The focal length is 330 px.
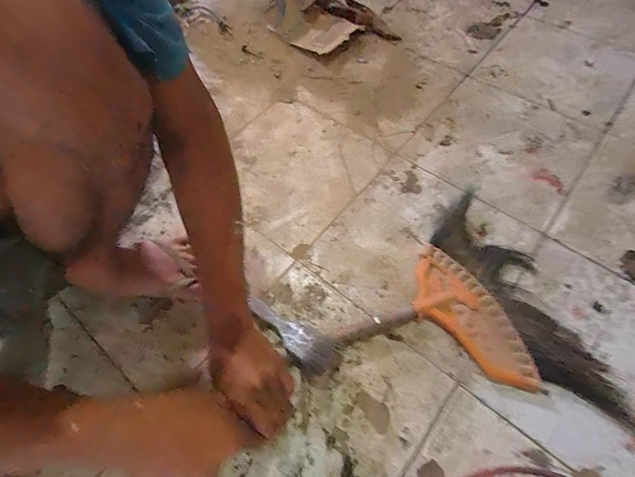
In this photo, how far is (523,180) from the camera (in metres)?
0.625

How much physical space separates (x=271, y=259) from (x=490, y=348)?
1.181ft

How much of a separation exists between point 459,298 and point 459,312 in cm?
2.2

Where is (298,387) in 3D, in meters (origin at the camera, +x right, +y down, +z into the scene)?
(-0.026, 0.210, 0.472)

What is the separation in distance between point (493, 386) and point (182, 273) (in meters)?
0.486

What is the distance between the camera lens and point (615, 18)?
92.9cm

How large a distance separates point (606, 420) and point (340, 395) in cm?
34.8

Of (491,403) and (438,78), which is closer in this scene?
(491,403)

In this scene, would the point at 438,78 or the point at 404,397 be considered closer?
the point at 404,397

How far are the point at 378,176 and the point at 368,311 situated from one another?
26.6 centimetres

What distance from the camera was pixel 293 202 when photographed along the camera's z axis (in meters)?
0.628

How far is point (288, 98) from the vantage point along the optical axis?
0.785 meters

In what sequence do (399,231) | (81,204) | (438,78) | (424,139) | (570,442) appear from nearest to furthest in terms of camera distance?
1. (81,204)
2. (570,442)
3. (399,231)
4. (424,139)
5. (438,78)

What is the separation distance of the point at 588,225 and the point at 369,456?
1.693 feet

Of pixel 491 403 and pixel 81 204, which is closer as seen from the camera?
pixel 81 204

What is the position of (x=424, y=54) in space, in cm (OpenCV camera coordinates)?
(26.5, -45.5, 82.8)

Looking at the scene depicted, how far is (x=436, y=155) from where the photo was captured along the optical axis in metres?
0.670

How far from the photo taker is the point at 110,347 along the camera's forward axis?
1.688 feet

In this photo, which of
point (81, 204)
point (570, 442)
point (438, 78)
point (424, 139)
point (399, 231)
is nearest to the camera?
point (81, 204)

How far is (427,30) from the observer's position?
861mm

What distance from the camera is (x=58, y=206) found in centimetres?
26.0

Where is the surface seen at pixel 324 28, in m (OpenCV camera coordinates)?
(0.019, -0.554, 0.881)

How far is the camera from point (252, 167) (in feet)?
2.207
